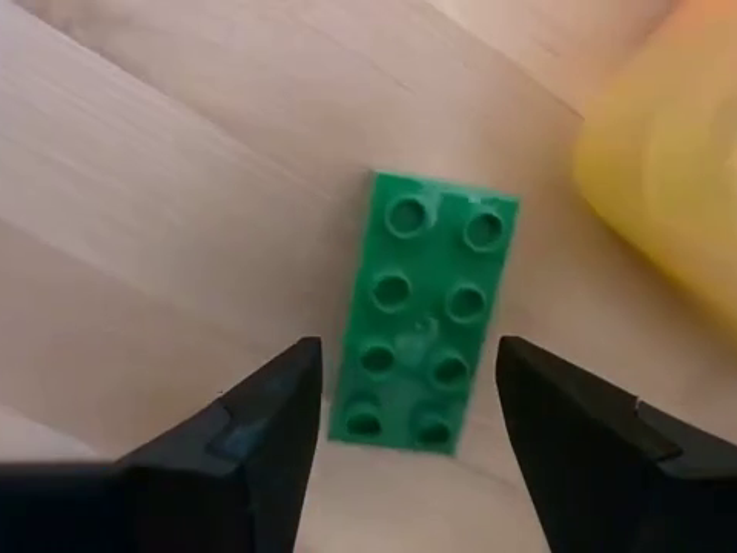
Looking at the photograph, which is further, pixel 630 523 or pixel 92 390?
pixel 92 390

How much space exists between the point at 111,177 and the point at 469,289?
8.9cm

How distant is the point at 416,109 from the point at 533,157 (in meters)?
0.031

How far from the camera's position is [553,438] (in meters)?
0.087

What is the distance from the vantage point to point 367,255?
0.108 meters

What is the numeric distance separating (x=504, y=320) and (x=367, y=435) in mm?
48

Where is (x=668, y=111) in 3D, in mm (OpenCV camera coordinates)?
(47, -26, 77)

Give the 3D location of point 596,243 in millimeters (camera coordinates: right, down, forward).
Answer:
(60, -9, 130)

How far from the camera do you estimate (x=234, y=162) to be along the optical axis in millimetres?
121

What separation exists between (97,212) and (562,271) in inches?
4.70

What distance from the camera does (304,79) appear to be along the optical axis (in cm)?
11.6

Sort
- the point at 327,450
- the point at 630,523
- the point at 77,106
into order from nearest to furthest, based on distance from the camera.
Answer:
the point at 630,523, the point at 77,106, the point at 327,450

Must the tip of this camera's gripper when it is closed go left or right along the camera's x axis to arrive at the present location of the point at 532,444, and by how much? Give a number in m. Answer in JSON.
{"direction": "right", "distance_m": 0.021}

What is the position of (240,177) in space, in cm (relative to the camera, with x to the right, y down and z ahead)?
(-3.1, -2.4, 12.2)

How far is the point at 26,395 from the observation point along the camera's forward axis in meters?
0.134

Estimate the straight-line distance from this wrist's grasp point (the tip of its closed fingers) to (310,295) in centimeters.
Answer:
3.6

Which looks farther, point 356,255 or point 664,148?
point 356,255

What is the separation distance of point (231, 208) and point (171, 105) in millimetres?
27

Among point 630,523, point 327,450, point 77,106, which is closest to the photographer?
point 630,523

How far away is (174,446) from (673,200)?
78mm

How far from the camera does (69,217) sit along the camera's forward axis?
12.2cm

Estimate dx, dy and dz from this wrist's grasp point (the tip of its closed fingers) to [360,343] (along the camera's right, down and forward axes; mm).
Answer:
(-12, -4, 4)

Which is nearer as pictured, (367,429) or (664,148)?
(664,148)

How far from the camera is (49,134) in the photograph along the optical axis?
0.384 feet

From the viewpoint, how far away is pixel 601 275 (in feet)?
0.434

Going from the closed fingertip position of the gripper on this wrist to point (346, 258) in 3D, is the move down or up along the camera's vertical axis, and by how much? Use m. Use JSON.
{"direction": "up", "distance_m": 0.023}

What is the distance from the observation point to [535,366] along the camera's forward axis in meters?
0.093
